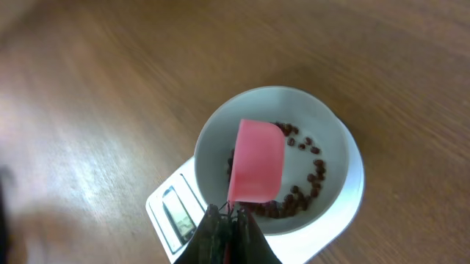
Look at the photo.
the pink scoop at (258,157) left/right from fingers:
right: 11mm
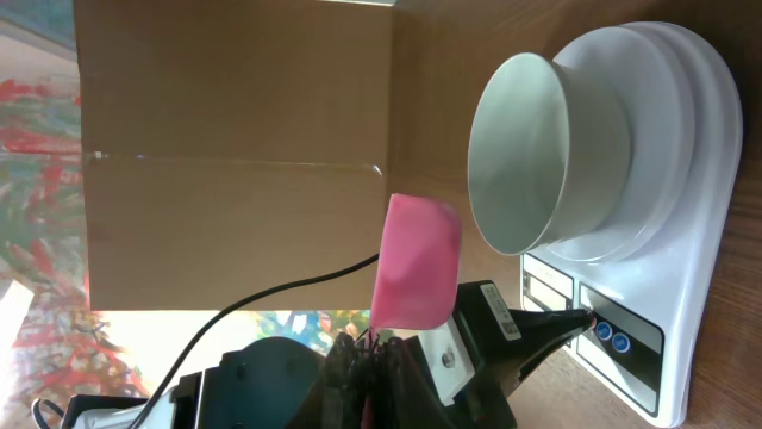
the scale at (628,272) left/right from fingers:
right: 144mm
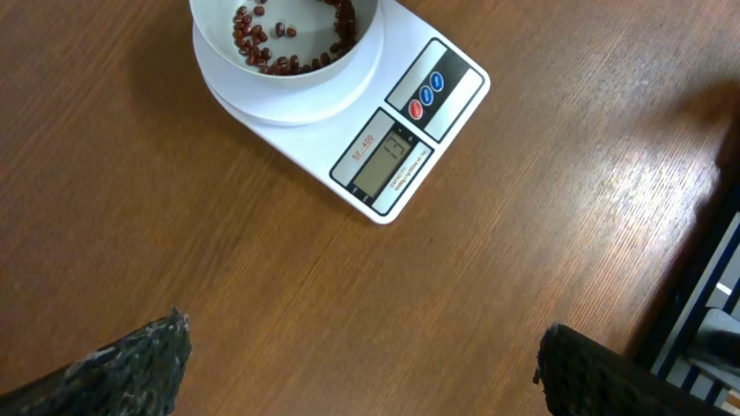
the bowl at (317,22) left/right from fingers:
left: 39mm
